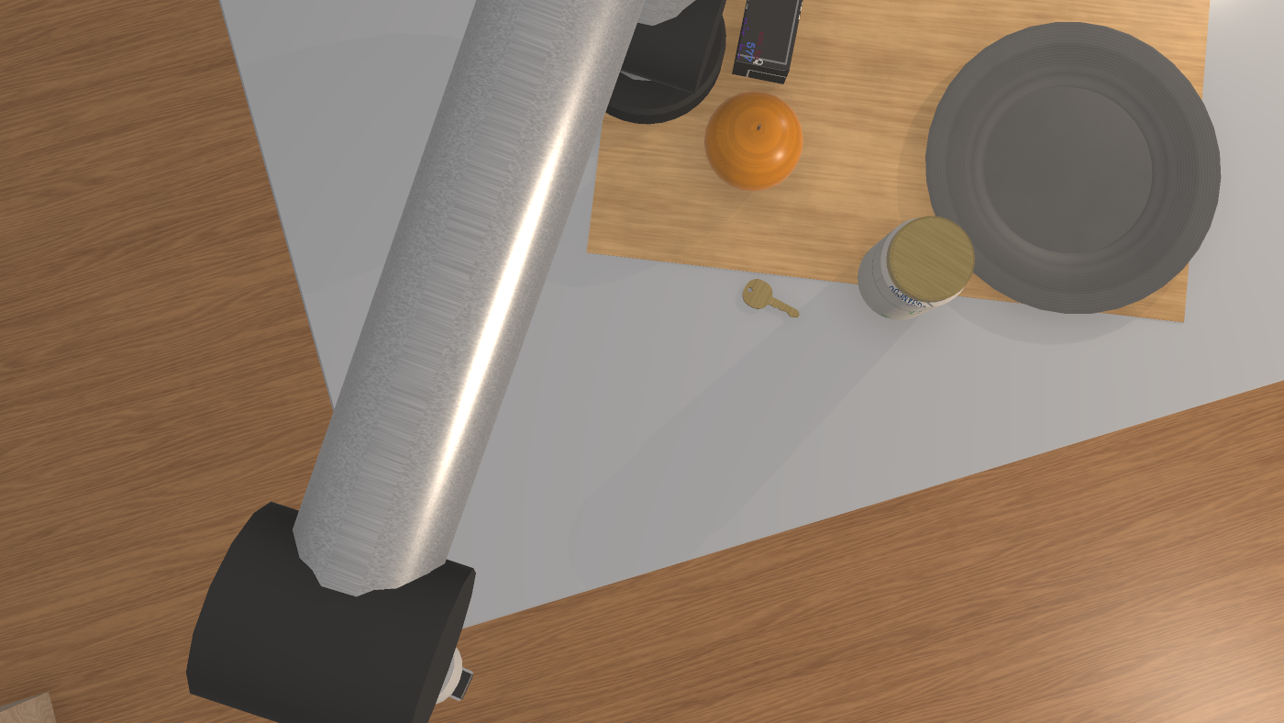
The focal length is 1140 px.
> I want the one farther from the camera, the spot at (x=835, y=15) or the jar at (x=916, y=268).
The spot at (x=835, y=15).
> I want to know how far the key at (x=765, y=297) is from the camera.
Around 38.4 in.
> Determine whether the plate at (x=1074, y=166) is located at a distance greater than 20 in from the camera. Reply YES or NO.
YES.
> how far away is the spot at (x=1059, y=187) from the camera in this shot
Around 38.7 in.
> Tell me the distance from the camera to the spot at (x=1102, y=234).
Around 38.6 in.
